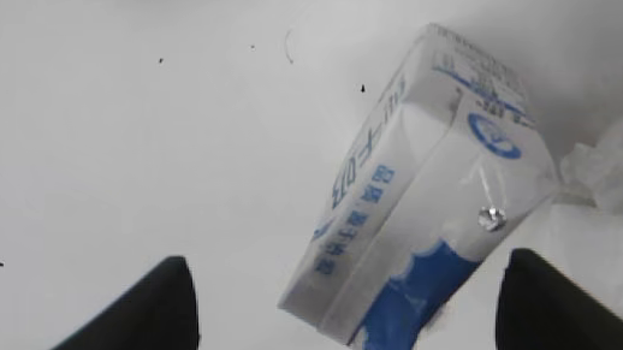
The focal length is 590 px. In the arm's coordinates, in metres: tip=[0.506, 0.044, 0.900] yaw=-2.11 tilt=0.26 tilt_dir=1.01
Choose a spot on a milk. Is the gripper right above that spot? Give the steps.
Milk: at (426, 197)
Going straight down, the gripper lands at: (366, 256)
Error right in the picture ~ 0.013 m
Error up in the picture ~ 0.017 m
Picture right, in the arm's axes = (cos(yaw), sin(yaw)) = (cos(-2.11), sin(-2.11)) = (-0.513, -0.858)
Picture up, in the arm's axes = (-sin(yaw), cos(yaw)) = (0.858, -0.513)
Move = error right * picture right + error up * picture up = 0.013 * (-0.513, -0.858) + 0.017 * (0.858, -0.513) = (0.008, -0.020) m
Target = tip + move = (0.506, 0.044) + (0.008, -0.020) = (0.514, 0.024) m
Distance to move = sqrt(0.008**2 + (-0.020)**2) = 0.022 m
Lined up (within 0.02 m)? 0.022 >= 0.02, so no
